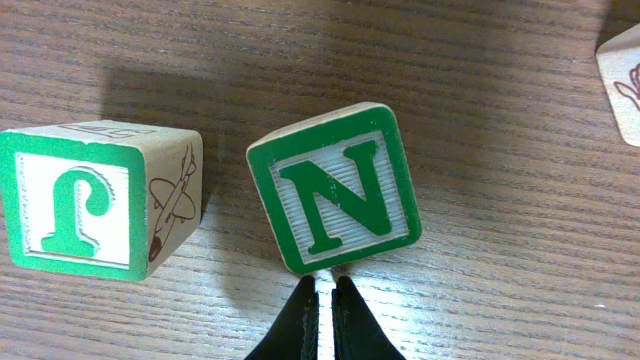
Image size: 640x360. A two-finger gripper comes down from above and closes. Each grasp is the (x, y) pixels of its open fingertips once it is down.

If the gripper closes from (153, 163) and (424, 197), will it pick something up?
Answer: No

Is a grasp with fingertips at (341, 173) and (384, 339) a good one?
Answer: No

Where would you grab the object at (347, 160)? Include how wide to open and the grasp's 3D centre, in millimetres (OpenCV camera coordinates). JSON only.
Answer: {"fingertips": [[243, 197], [432, 142]], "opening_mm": 53, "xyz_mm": [4, -3, 88]}

